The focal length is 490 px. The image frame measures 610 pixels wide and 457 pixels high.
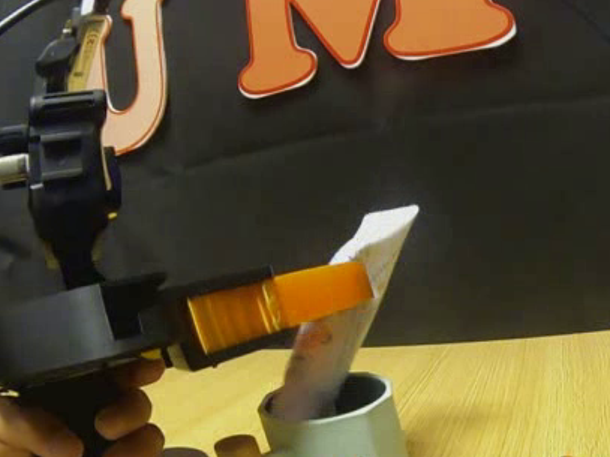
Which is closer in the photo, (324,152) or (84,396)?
(84,396)

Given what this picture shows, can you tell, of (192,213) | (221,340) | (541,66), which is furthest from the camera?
(192,213)

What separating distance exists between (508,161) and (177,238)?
53.4 centimetres

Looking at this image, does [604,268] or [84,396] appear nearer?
[84,396]

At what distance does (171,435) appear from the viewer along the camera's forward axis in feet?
1.53

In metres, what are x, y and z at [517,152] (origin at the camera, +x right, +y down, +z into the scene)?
(0.237, -0.103, 0.506)

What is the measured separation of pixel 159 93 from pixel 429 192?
0.46 m

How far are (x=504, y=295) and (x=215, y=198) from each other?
1.460 ft

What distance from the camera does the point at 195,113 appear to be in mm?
694

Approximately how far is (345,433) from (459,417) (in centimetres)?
20.5

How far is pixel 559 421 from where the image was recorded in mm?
321

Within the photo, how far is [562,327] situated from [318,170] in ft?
1.30

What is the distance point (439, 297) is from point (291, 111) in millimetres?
341

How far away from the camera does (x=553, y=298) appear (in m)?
0.54

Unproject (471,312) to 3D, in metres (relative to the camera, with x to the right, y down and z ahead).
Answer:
(0.216, 0.126, 0.597)

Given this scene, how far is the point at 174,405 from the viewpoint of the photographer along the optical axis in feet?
1.87

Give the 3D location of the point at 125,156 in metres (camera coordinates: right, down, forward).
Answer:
(-0.320, -0.141, 0.792)

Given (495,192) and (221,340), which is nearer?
(221,340)

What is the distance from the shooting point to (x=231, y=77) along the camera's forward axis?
64.7cm

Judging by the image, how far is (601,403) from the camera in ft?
1.08

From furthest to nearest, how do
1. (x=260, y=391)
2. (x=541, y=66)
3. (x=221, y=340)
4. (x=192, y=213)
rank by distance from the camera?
(x=192, y=213) > (x=260, y=391) > (x=541, y=66) > (x=221, y=340)

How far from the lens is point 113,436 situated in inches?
7.41

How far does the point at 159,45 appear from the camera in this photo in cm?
69.2
